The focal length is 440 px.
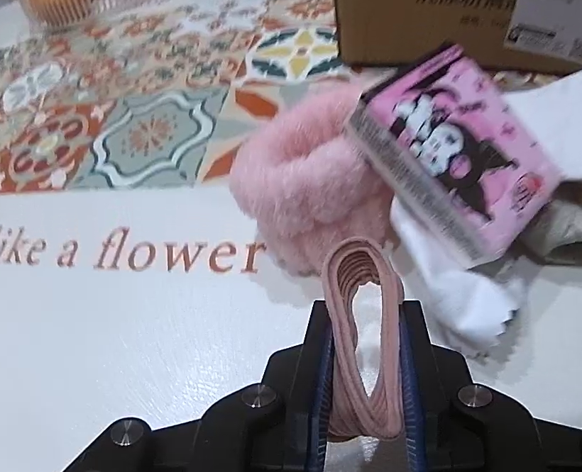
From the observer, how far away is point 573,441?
0.061 m

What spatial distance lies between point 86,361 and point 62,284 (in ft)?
0.156

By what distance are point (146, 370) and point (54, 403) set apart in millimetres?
48

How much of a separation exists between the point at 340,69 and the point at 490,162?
0.182 m

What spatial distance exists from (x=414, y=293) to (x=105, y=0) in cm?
49.8

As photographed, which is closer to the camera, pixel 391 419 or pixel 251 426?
pixel 251 426

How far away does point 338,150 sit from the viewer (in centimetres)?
15.0

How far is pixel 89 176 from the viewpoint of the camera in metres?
0.247

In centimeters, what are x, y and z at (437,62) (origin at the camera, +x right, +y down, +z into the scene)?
(5.1, -6.2, 14.0)

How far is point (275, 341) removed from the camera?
164 millimetres

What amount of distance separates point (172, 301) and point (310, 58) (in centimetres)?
20.7

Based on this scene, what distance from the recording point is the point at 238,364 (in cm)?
16.1

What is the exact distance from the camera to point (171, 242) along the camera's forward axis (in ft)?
0.668

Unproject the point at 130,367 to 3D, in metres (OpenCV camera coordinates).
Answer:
(-0.066, 0.053, 0.164)

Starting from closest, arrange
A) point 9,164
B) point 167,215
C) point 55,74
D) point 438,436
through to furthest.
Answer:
point 438,436, point 167,215, point 9,164, point 55,74

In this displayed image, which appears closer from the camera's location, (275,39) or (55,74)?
(275,39)

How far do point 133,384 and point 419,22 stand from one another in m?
0.257

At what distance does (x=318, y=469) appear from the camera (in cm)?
6.7

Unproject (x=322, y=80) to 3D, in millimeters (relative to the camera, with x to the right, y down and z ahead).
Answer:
(19, -104, 279)

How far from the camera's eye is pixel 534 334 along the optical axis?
5.79 inches

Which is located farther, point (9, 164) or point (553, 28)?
point (9, 164)

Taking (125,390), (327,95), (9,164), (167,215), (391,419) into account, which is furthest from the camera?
(9,164)

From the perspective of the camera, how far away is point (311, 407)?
0.254 ft
